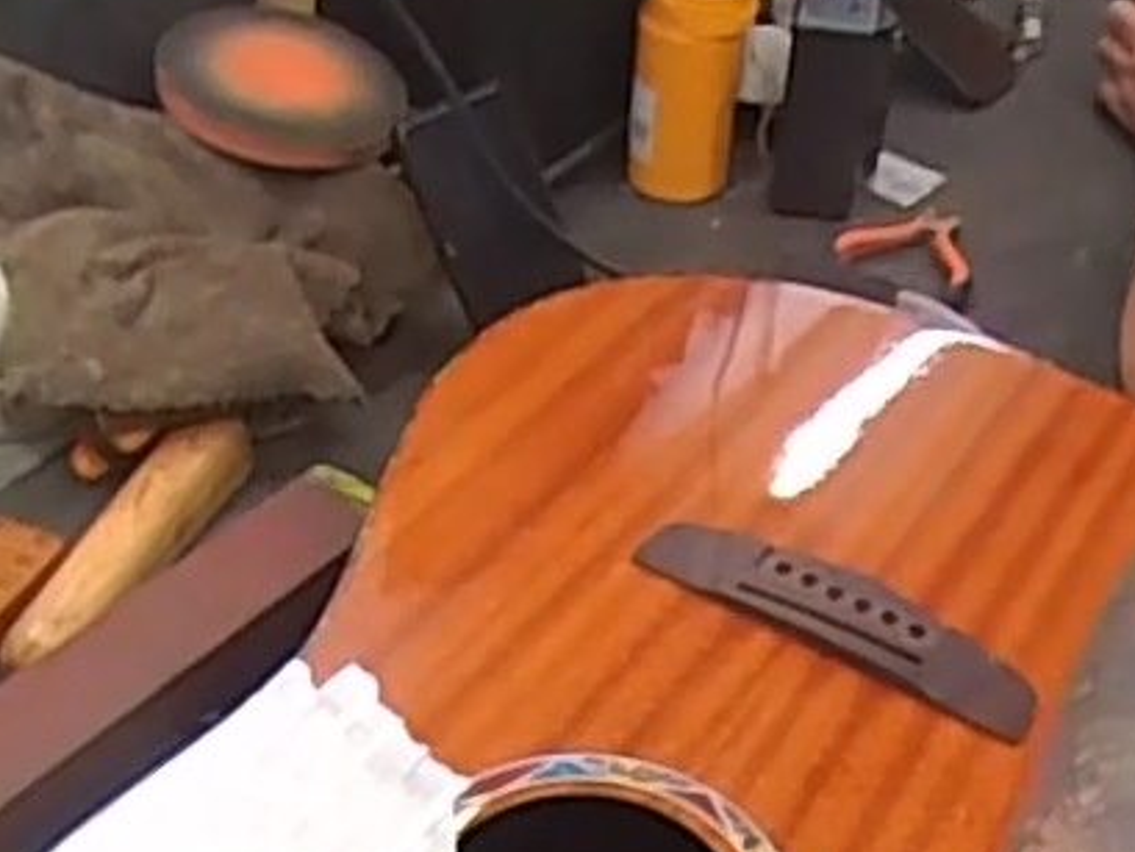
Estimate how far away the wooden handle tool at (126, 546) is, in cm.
75.0
